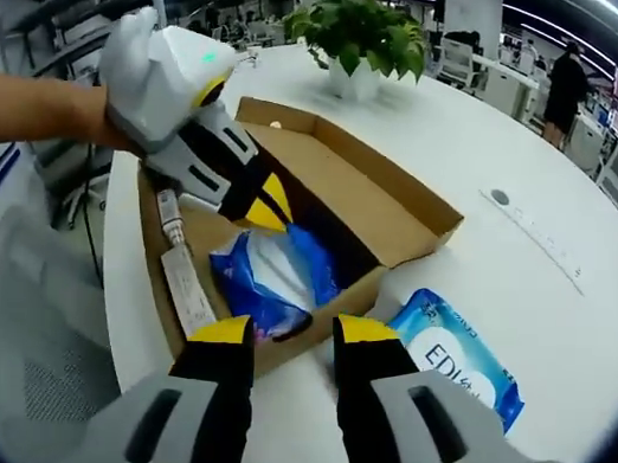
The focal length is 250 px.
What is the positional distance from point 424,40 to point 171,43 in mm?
636

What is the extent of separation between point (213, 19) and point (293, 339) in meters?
6.943

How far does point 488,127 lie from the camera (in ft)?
1.746

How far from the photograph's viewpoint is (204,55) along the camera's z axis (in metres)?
0.100

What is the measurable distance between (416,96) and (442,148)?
33.2 cm

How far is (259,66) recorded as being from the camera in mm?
923

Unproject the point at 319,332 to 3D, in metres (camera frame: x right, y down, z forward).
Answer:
(0.008, 0.074, 0.173)

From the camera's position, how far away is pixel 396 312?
0.234m

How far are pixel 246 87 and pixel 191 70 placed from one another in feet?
2.425

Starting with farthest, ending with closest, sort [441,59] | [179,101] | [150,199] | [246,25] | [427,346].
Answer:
1. [246,25]
2. [441,59]
3. [150,199]
4. [427,346]
5. [179,101]

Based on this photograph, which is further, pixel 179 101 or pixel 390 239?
pixel 390 239

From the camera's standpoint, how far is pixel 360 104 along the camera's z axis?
1.878ft

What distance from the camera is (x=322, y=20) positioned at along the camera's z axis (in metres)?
0.391

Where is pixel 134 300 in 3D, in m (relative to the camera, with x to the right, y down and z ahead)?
(-0.203, 0.087, 0.235)

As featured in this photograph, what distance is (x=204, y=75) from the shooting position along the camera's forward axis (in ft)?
0.335

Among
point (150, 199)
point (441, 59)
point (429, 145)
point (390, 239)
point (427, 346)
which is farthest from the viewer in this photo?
point (441, 59)

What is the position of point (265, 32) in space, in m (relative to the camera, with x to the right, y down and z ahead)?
(-0.970, -4.774, 4.542)

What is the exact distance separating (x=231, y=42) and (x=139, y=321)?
658.9 centimetres

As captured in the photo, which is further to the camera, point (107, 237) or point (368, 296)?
point (107, 237)

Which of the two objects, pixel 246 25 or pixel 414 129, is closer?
pixel 414 129

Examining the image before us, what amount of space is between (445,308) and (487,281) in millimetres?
114

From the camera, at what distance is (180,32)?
0.305 ft

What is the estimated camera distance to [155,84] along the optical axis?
0.096m
